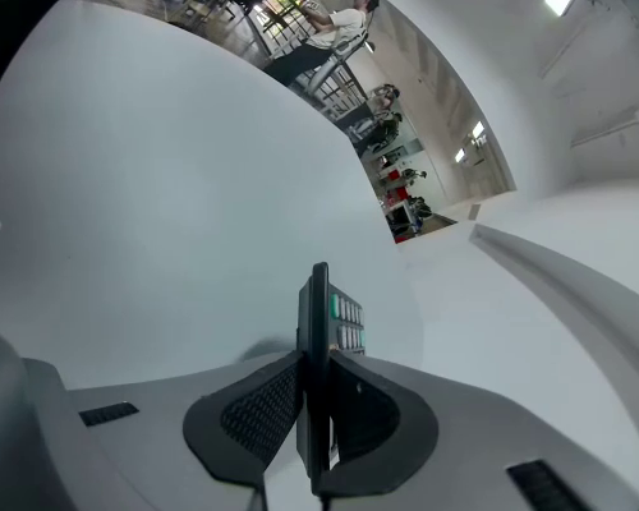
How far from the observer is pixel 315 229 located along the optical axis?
296mm

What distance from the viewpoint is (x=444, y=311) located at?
898 mm

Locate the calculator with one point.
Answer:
(315, 305)

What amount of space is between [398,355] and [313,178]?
0.446 metres

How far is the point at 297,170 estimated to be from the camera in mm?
307

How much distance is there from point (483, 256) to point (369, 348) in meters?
1.512

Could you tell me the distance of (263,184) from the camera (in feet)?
0.761

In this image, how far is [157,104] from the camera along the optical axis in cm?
13.2

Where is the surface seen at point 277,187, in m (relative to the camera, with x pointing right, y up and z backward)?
(-0.056, 0.094, -0.254)

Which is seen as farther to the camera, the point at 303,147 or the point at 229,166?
the point at 303,147

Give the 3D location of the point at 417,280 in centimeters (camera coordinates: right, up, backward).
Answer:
(77.9, -19.6, -144.9)

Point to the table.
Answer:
[152,226]

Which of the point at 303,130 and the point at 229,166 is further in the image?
the point at 303,130

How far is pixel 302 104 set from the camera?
17.53 inches

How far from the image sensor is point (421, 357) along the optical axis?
0.630m

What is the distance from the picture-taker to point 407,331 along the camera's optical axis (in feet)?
1.795

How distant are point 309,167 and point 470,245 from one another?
6.208 ft

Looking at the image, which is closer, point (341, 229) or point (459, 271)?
point (341, 229)

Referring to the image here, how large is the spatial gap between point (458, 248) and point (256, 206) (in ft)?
6.653
